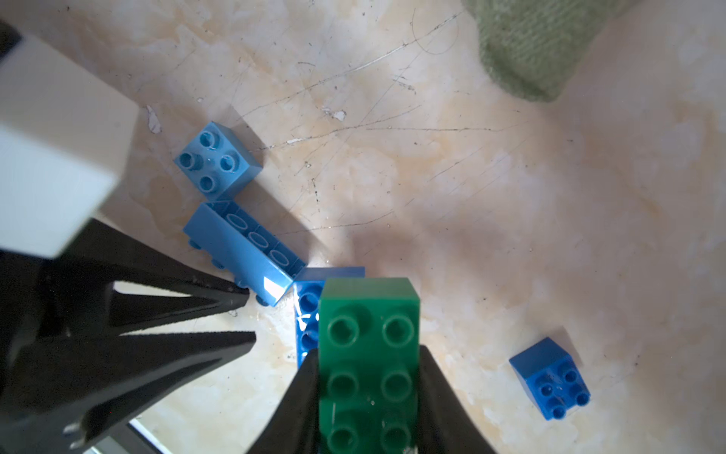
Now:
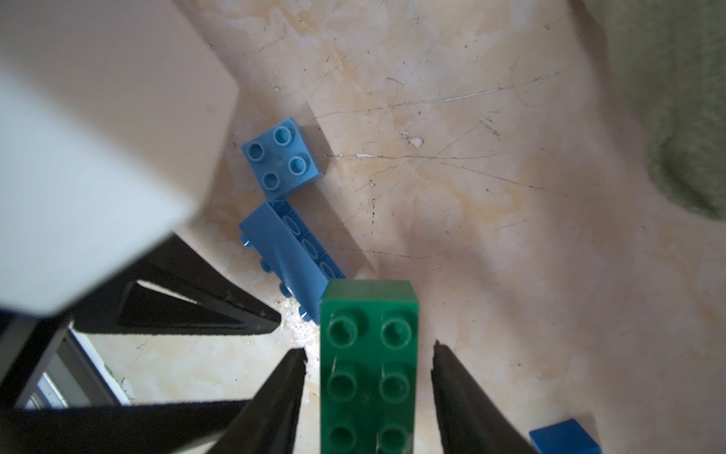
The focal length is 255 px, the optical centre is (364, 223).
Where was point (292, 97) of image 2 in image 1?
[215, 103]
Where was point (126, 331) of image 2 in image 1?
moved
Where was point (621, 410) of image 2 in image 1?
[590, 318]
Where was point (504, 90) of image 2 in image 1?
[408, 45]
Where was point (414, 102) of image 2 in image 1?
[328, 79]
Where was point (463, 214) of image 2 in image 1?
[398, 172]
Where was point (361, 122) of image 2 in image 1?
[284, 110]
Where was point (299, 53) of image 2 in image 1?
[212, 61]
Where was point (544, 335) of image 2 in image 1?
[501, 266]
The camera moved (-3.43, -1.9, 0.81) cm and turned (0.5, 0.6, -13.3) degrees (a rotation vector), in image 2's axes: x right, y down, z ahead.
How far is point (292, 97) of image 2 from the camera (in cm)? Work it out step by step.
Match in image 1: (215, 103)
Lens distortion: small, but non-square pixels can throw off triangulation
Depth ≈ 15.4 cm
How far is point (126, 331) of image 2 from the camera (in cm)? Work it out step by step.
Match in image 1: it moved, so can't triangulate
Depth ≈ 11.0 cm
